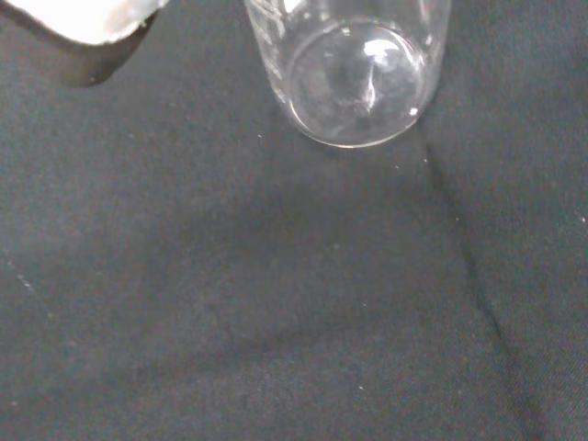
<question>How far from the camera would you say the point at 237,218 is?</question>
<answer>Approx. 20.6 cm.</answer>
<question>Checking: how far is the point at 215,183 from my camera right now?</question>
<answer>Approx. 21.3 cm.</answer>
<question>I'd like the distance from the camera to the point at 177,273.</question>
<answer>Approx. 20.2 cm.</answer>
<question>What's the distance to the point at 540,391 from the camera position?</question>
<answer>Approx. 17.1 cm.</answer>
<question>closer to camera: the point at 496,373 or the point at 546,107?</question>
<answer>The point at 496,373.</answer>
